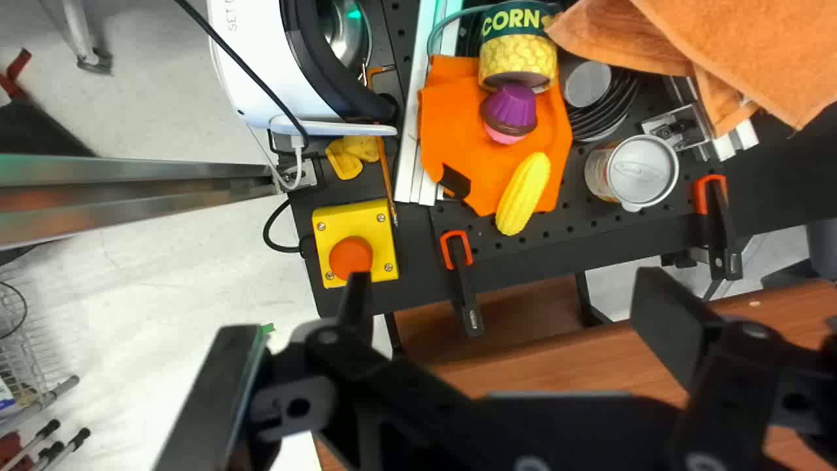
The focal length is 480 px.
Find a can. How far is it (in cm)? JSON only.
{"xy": [641, 172], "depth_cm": 46.2}
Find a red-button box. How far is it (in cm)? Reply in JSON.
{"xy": [385, 242], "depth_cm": 46.7}
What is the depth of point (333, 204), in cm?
50.6
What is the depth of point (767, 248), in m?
1.264
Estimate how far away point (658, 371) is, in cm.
54.7
